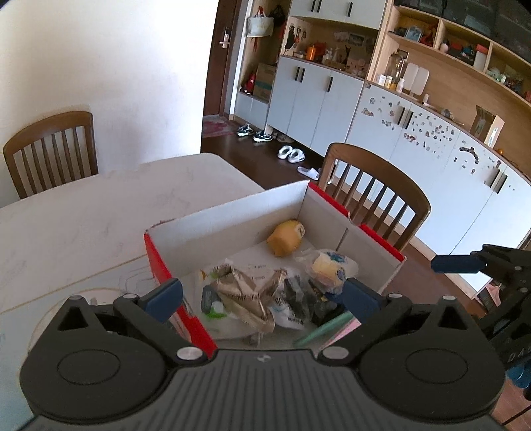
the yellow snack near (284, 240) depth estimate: 0.392 m
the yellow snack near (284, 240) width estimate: 0.064 m
